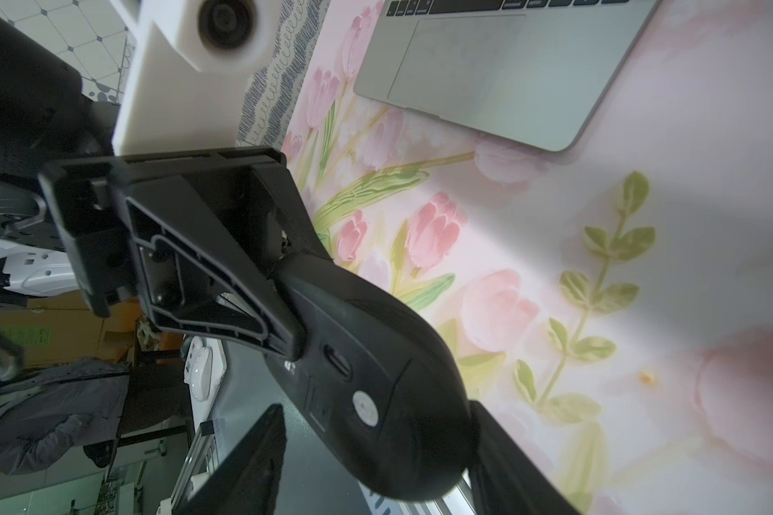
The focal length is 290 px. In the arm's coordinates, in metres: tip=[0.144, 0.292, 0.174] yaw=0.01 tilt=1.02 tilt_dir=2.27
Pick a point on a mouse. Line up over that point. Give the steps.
Mouse: pixel (364, 360)
Going straight down, the gripper lands at: (373, 419)
Offset right in the picture: about 0.009 m, after correcting for the viewing angle (in raw pixels, the point is left of the landing spot)
Offset up in the picture: about 0.019 m
Picture right, in the arm's axes = (cos(yaw), sin(yaw)) = (cos(0.01), sin(0.01)) = (1.000, 0.010)
Picture up, in the arm's axes = (-sin(yaw), cos(yaw)) = (-0.010, 1.000)
Move = offset right * picture right + offset up * picture up = 0.009 * (1.000, 0.010) + 0.019 * (-0.010, 1.000) = (0.009, 0.019) m
New position = tip + move = (0.144, 0.292) + (0.009, 0.019) = (0.153, 0.311) m
Distance to move = sqrt(0.009^2 + 0.019^2) = 0.021 m
Already lined up (within 0.02 m)? 0.021 >= 0.02, so no
